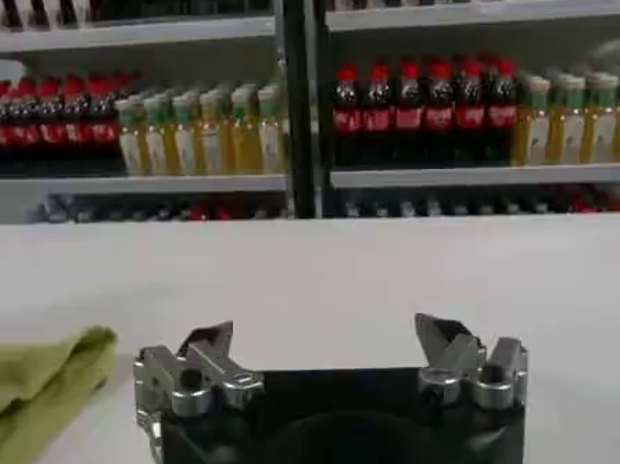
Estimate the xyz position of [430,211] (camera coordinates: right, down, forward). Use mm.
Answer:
(316, -54, 1203)

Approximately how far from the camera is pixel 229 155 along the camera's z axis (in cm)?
116.0

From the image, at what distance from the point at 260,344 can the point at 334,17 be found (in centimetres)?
82.9

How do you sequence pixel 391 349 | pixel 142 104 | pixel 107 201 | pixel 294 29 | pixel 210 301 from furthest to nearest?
pixel 107 201 → pixel 142 104 → pixel 294 29 → pixel 210 301 → pixel 391 349

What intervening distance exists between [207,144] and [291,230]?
2.043 ft

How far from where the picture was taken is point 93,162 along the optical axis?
1216 millimetres

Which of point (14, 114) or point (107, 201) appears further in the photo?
point (107, 201)

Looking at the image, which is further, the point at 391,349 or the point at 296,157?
the point at 296,157

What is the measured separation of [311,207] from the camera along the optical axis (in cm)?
107.9

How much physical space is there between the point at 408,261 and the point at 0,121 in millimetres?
1180

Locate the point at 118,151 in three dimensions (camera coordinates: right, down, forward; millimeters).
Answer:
(-497, -208, 1196)

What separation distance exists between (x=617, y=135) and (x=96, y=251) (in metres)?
1.096

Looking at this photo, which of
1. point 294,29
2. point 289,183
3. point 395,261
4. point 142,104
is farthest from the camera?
point 142,104

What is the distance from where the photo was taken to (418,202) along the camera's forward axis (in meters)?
1.276

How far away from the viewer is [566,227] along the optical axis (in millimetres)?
572

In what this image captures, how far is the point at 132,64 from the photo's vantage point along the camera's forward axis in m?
1.396

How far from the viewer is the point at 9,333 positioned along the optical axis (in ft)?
1.357

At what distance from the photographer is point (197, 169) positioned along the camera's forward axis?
1.171m

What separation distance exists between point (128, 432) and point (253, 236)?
331 millimetres

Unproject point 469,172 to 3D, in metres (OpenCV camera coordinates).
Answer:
(0.372, -0.139, 1.067)

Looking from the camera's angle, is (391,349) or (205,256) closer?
(391,349)

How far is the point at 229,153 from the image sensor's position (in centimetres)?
115.8

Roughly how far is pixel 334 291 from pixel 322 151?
2.201 ft
